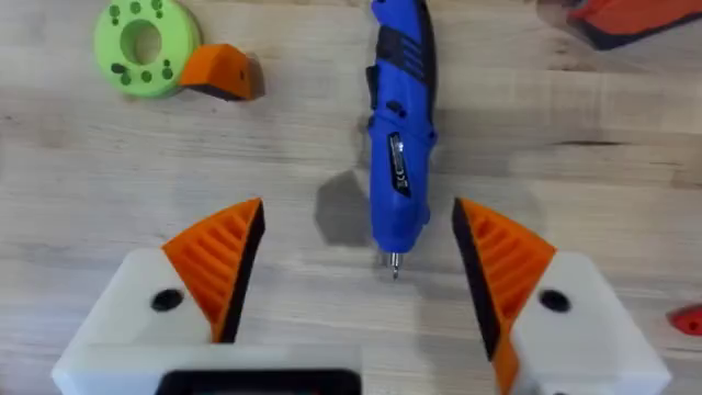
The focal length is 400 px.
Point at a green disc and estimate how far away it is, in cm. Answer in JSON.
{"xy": [143, 80], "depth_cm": 34.3}
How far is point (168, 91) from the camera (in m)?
0.347
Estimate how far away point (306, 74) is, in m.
0.349
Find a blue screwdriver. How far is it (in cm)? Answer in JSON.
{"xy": [400, 76], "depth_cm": 30.6}
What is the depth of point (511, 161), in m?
0.344
